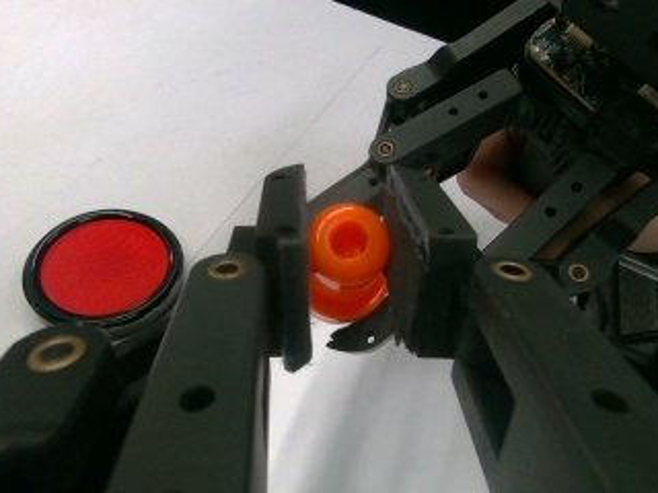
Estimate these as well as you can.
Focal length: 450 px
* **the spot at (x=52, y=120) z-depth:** 0.271 m
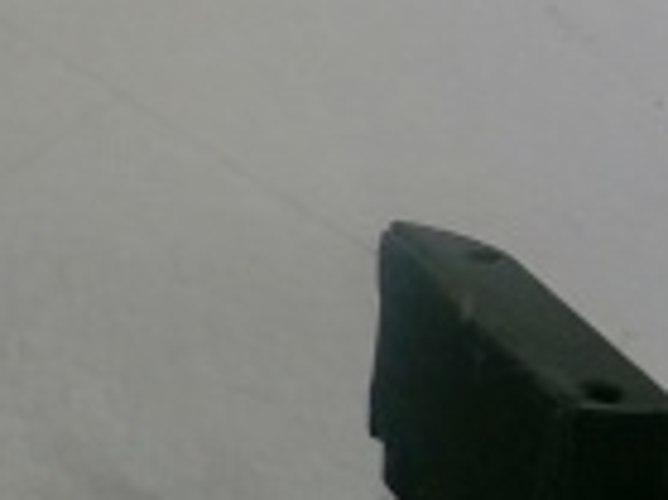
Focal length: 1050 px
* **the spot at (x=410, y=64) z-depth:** 0.211 m
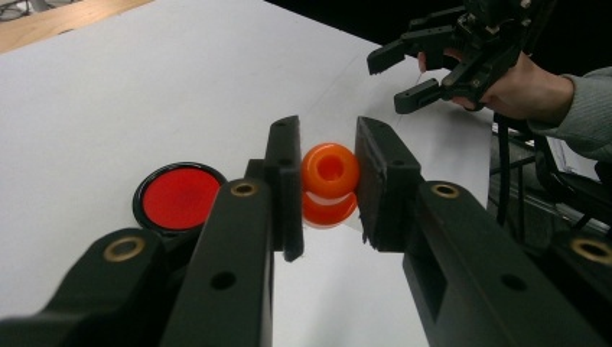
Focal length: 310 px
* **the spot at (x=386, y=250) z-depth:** 0.091 m
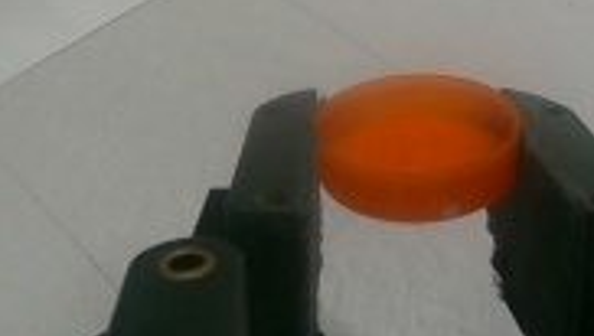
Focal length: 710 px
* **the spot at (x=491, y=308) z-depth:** 0.147 m
